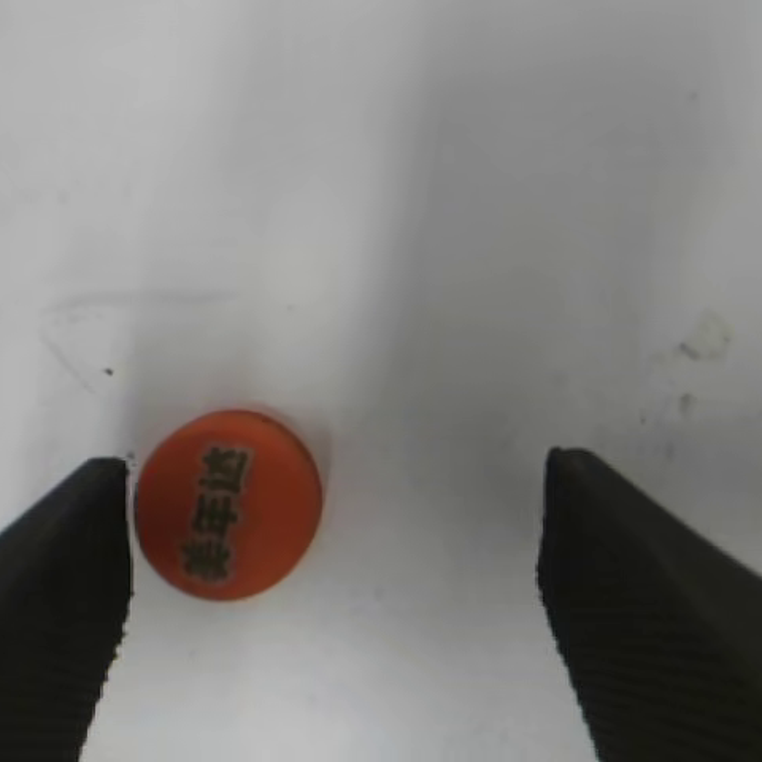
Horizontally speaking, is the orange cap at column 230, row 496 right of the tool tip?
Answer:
no
